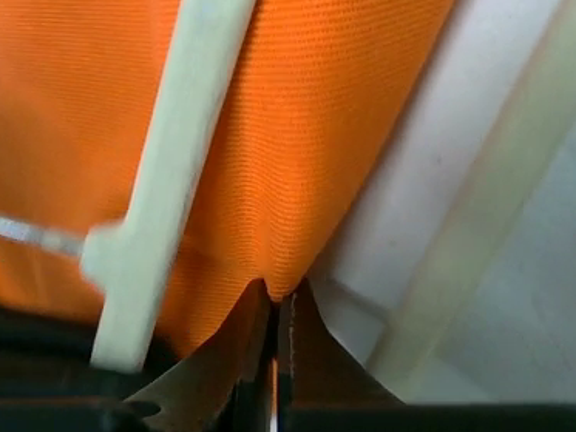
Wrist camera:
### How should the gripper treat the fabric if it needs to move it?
Pinch a fold and lift gently.

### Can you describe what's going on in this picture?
A dark two-fingered gripper at the bottom edge is closed on or right at a piece of bright orange ribbed fabric. A pale, bar-like piece lies across the fabric on the left, with a thin light-coloured piece sticking out from its side. On the right is a whitish surface with another blurry pale strip running diagonally across it.

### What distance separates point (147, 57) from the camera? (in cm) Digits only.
15.2

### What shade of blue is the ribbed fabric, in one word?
Orange

